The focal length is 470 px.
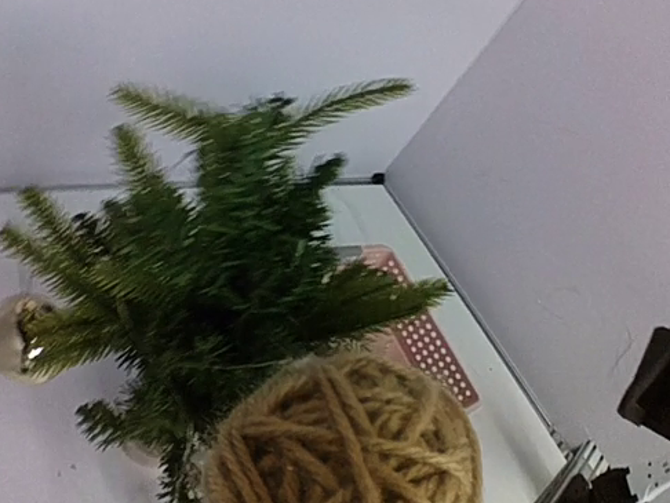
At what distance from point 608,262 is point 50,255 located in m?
0.827

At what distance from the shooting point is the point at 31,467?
1.195 ft

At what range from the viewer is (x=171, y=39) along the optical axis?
0.512m

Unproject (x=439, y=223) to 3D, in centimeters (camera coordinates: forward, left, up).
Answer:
(98.8, -22.3, 5.8)

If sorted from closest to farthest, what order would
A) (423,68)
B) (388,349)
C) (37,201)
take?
(37,201) < (388,349) < (423,68)

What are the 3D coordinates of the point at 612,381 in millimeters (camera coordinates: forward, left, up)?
(757, -518, -254)

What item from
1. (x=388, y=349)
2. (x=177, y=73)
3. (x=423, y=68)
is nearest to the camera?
(x=177, y=73)

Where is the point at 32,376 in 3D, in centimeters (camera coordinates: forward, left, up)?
(23.9, 18.3, -7.9)

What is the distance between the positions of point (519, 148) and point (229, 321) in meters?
0.764

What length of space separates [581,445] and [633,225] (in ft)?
1.483

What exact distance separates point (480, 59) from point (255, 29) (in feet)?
1.632

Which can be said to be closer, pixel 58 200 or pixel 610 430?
pixel 58 200

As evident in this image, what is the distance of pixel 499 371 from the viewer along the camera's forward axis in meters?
0.832

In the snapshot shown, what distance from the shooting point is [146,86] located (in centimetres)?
55.2

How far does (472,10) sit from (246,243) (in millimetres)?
715

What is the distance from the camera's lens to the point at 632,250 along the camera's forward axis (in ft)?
2.315

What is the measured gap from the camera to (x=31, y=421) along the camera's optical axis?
393mm

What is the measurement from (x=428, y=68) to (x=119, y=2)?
57.2 cm

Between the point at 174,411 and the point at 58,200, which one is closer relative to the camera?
the point at 174,411

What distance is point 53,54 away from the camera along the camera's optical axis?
1.438 ft

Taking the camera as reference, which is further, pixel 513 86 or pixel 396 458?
pixel 513 86

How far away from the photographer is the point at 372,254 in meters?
0.740

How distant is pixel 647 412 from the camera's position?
0.825ft
